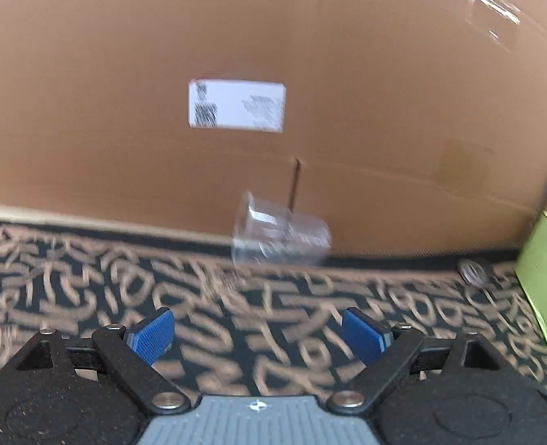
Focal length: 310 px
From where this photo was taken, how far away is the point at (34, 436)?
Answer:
1.3 in.
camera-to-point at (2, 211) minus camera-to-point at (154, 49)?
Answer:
2.4 in.
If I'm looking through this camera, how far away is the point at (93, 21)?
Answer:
7.5 in.
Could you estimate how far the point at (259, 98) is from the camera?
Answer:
9.4 in.
